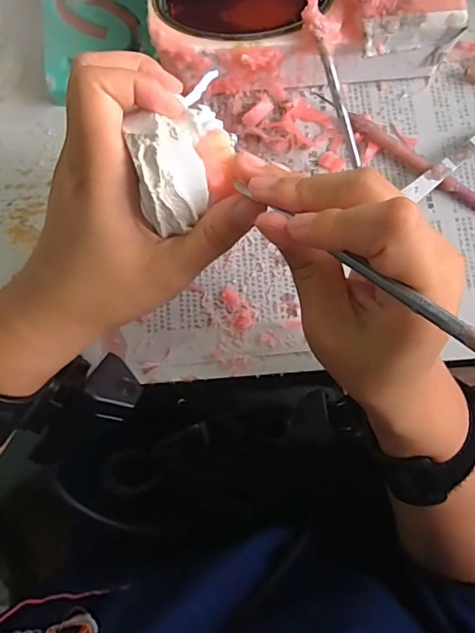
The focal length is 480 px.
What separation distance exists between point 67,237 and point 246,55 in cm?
15.8

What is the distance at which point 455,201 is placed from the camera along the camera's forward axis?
301 mm

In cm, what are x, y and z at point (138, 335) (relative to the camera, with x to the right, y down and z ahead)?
(-6.0, 0.7, 31.3)

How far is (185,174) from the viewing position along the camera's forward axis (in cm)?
18.9

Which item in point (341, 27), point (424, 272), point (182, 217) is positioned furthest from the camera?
point (341, 27)

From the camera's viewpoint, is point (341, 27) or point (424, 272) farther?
point (341, 27)

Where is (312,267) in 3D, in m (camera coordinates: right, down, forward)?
(0.030, -0.021, 0.182)

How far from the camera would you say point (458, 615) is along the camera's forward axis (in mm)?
284

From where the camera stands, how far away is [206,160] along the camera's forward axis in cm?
19.3

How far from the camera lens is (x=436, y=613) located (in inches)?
11.27

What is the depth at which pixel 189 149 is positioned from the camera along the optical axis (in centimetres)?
19.0

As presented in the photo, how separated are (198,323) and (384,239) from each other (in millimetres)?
183

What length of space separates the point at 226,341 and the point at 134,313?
97 millimetres

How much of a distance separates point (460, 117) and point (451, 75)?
0.033m

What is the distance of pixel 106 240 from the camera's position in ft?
0.660

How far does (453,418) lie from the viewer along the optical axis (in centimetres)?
24.6

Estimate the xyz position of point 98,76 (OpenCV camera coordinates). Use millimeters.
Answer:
(-55, -97, 182)

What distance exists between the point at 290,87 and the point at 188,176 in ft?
0.552

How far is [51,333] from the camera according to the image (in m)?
0.227

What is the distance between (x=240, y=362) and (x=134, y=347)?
0.067 m

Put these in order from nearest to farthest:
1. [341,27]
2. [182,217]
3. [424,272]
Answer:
[424,272]
[182,217]
[341,27]
